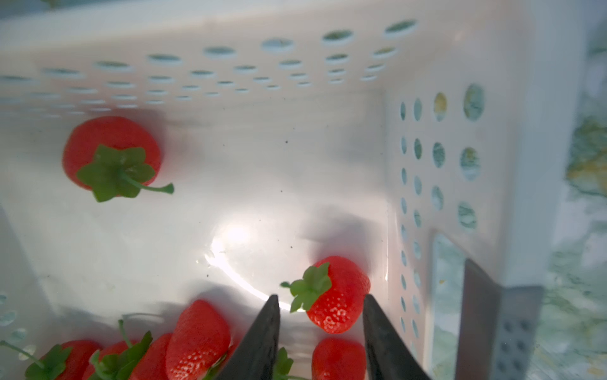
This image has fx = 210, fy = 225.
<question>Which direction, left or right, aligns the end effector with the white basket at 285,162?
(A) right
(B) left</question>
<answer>B</answer>
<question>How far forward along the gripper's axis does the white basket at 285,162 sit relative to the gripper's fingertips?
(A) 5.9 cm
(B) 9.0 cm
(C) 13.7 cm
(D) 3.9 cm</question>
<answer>A</answer>
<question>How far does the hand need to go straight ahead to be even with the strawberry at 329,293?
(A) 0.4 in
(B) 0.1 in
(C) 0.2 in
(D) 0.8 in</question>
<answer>D</answer>
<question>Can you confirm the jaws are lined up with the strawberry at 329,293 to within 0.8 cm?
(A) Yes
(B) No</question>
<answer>B</answer>
